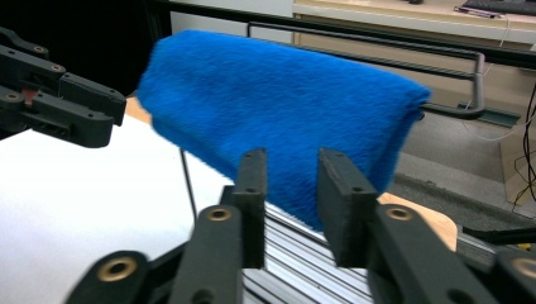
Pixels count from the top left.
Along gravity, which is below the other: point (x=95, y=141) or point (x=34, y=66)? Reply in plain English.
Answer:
Of point (x=95, y=141) and point (x=34, y=66), point (x=95, y=141) is lower.
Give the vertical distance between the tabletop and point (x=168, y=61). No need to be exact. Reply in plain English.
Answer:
Relative to the tabletop, the height of point (x=168, y=61) is 10 inches.
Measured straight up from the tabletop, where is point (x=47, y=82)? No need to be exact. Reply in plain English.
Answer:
Point (x=47, y=82) is 10 inches above the tabletop.
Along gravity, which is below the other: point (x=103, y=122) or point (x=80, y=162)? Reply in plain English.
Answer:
The one that's lower is point (x=80, y=162).
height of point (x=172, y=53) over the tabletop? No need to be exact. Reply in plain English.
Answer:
Point (x=172, y=53) is 10 inches above the tabletop.
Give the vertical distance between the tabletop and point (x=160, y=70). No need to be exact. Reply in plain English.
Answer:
Point (x=160, y=70) is 10 inches above the tabletop.
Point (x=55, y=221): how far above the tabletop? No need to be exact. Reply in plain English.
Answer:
Measured up from the tabletop, point (x=55, y=221) is at 0 inches.
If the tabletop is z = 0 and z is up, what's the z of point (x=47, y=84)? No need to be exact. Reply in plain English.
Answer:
Point (x=47, y=84) is 10 inches above the tabletop.
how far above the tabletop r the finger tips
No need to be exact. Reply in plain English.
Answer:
To bring its tips level with the tabletop, the hand must descend 10 inches.
